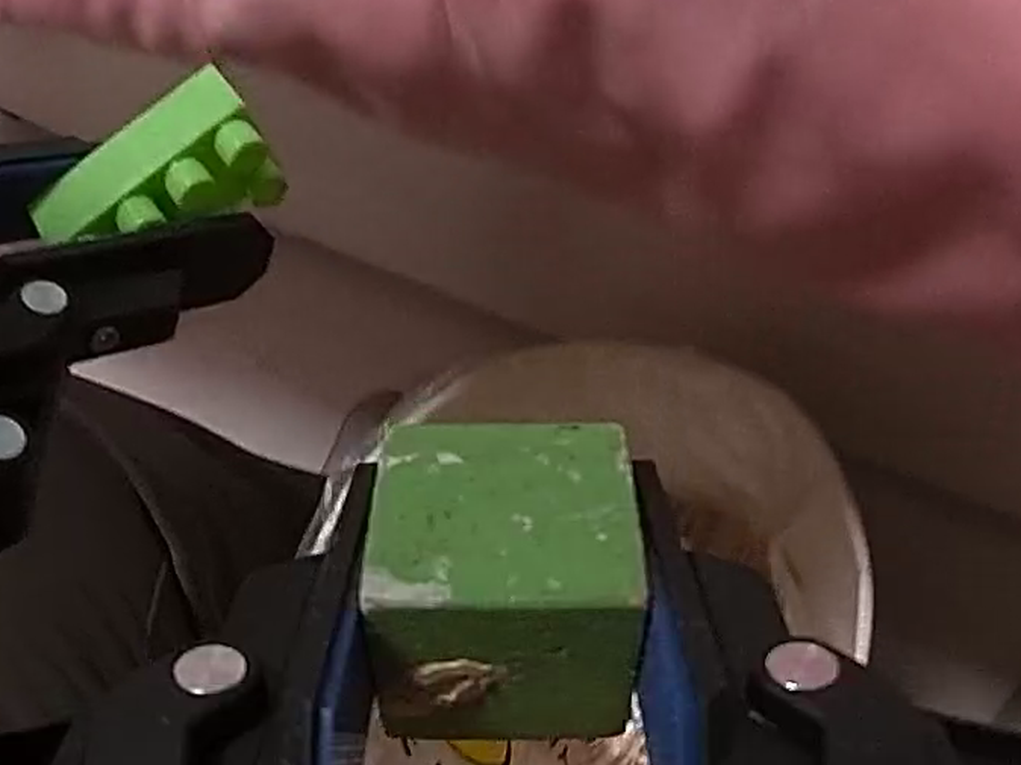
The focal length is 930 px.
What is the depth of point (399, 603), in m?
0.090
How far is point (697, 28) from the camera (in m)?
0.164
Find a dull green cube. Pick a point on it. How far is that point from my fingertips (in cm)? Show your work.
Where the fingertips would meet: at (507, 528), depth ≈ 12.9 cm
Dull green cube: at (506, 546), depth ≈ 9.5 cm
Forward = object depth - fingertip depth = 9.5 - 12.9 = -3.4 cm
Right of the fingertips ≈ 0.0 cm
Down from the fingertips ≈ -0.8 cm
Distance = √(forward² + right² + down²) = √((-3.4)² + 0.0² + (-0.8)²) = 3.5 cm
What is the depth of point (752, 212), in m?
0.188
